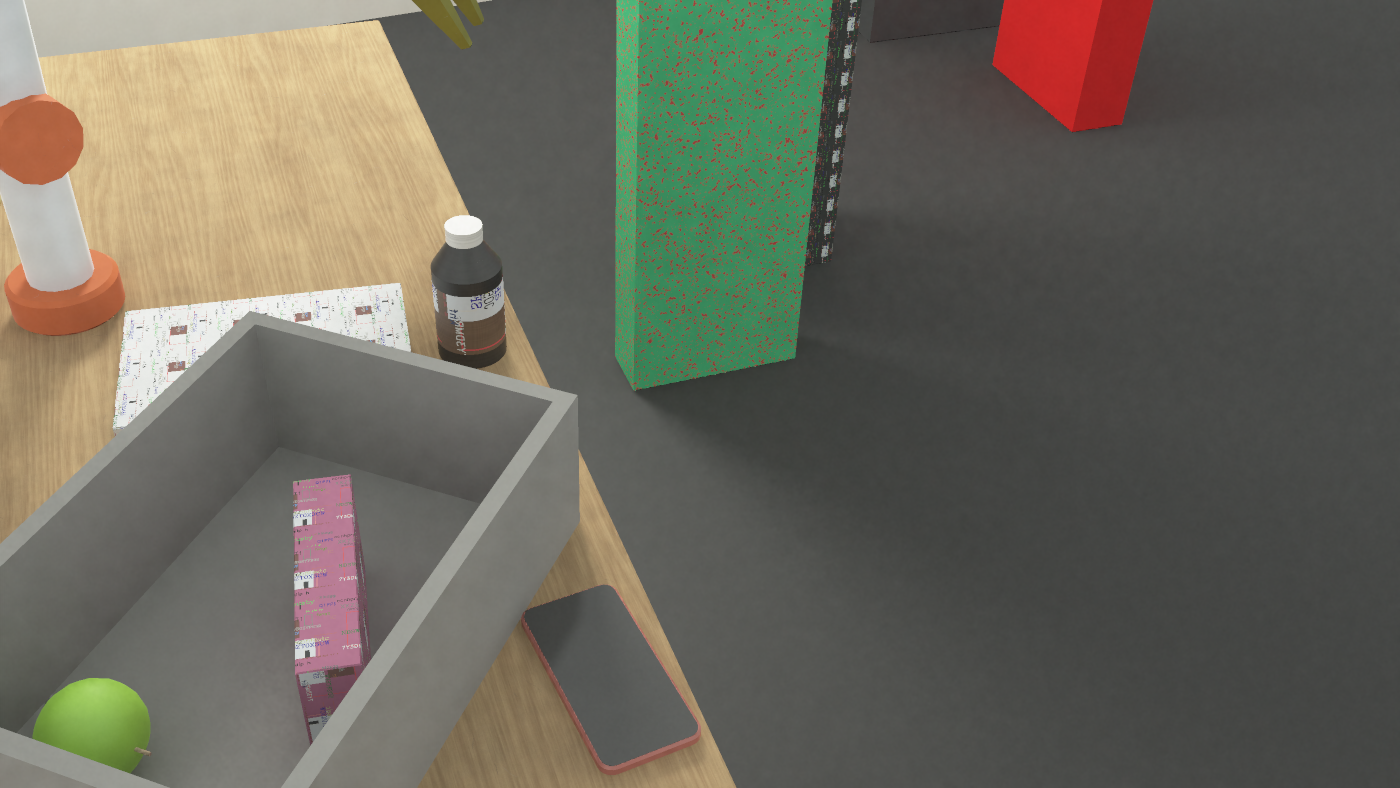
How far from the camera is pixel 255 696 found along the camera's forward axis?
89.4 cm

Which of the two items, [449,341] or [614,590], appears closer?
[614,590]

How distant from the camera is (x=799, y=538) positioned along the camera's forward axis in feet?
6.860

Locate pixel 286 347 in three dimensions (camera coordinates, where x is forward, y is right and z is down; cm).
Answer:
(101.3, -30.0, -3.4)

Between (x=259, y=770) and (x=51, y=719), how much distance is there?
0.402 feet

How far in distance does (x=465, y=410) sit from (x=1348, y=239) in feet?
7.819

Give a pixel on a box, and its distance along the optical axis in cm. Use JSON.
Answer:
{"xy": [328, 597], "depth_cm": 84.4}

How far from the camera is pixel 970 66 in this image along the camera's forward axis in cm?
338.8

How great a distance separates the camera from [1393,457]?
2296mm

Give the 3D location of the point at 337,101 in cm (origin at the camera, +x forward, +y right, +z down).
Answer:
(153.6, -39.8, -32.1)

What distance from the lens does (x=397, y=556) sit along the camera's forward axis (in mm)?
996

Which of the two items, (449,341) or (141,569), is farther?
(449,341)

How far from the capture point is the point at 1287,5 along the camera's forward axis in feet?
12.353

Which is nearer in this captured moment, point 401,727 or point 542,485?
point 401,727

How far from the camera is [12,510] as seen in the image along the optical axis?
102.0cm

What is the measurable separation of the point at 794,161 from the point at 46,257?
49.51 inches

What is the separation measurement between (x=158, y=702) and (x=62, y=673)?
6.7 cm

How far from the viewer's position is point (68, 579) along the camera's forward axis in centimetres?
87.7
